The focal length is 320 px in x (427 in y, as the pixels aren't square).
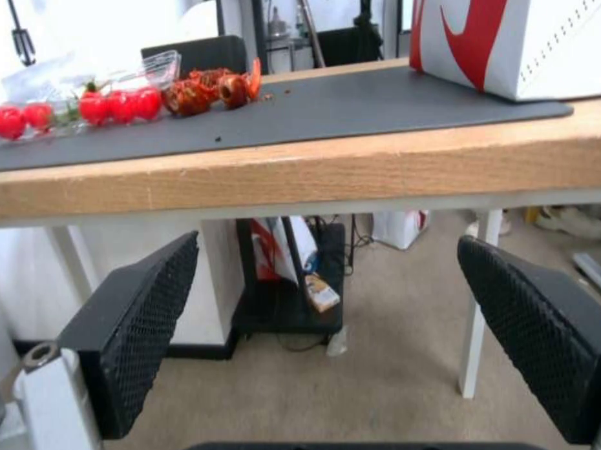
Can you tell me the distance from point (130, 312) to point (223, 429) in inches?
41.91

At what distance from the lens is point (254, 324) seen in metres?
1.218

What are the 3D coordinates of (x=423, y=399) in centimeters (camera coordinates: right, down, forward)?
(39.2, 41.8, 98.9)

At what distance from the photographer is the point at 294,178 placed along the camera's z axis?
0.193m

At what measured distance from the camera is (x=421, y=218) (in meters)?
1.704

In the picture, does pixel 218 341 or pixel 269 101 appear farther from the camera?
pixel 218 341

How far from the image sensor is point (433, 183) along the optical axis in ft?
0.590

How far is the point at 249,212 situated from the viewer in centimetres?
20.8

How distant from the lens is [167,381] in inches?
45.88

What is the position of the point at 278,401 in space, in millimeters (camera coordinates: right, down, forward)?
(-74, 449, 1055)

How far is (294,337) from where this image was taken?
1265 millimetres

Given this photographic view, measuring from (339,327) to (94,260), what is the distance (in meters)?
0.910

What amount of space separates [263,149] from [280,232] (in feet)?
3.459

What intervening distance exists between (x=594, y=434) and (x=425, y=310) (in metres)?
1.312

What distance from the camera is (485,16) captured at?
245mm

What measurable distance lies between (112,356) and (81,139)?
0.317 meters

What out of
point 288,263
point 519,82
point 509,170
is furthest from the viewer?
point 288,263

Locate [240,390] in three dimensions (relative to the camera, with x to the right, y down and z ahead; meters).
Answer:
(-0.211, 0.440, 1.107)

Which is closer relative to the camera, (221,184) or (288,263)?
(221,184)

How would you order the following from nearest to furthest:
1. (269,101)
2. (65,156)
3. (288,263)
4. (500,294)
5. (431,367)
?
(500,294) < (65,156) < (269,101) < (431,367) < (288,263)

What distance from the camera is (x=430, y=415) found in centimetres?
95.0

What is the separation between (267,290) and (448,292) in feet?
2.574

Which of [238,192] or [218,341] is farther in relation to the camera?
[218,341]
